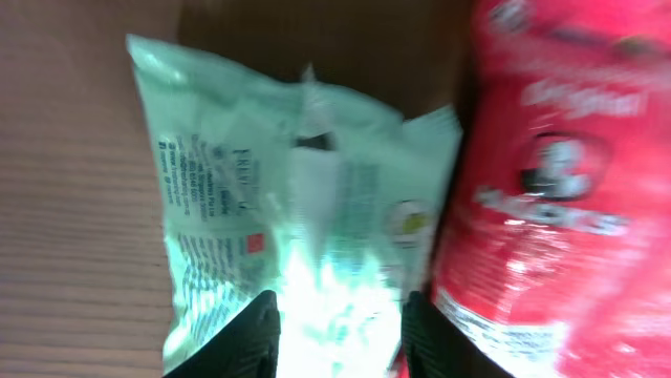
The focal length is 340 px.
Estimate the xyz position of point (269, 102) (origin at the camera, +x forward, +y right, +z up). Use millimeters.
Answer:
(89, -18, 23)

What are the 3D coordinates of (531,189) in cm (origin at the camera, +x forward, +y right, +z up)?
(8.5, 4.9, 0.0)

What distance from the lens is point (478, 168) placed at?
0.094 m

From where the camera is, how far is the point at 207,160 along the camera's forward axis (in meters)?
0.087

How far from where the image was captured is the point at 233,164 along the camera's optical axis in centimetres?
8.9

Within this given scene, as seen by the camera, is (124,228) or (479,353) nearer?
(479,353)

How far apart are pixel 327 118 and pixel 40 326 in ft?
0.440

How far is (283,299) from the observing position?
103 millimetres

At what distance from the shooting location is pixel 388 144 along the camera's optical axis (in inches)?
3.63

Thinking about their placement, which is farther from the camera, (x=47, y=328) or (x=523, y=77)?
(x=47, y=328)

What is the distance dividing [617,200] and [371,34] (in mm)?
76

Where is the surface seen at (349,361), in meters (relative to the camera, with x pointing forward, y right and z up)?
(0.111, 0.004, -0.056)

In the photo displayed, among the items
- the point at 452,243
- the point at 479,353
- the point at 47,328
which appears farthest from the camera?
the point at 47,328

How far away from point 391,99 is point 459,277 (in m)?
0.057

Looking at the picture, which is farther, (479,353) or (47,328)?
(47,328)

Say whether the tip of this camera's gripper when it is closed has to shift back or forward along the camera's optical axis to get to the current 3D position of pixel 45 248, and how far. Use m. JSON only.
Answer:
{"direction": "forward", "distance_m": 0.019}

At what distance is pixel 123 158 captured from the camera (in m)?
0.105

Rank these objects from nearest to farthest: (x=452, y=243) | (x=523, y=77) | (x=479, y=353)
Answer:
(x=479, y=353)
(x=523, y=77)
(x=452, y=243)

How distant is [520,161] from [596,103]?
0.067ft

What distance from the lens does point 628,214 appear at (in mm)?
83

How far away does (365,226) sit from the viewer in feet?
0.313

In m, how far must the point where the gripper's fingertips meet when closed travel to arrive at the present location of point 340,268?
0.012

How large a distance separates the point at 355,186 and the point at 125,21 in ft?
0.255

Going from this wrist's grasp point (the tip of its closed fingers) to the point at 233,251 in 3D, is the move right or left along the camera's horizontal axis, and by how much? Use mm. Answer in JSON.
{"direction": "left", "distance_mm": 29}

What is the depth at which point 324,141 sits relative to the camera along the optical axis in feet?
0.284

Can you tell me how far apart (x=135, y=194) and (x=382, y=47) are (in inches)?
3.55

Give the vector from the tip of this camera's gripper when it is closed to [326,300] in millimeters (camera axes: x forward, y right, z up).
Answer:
(6, -3, 1)
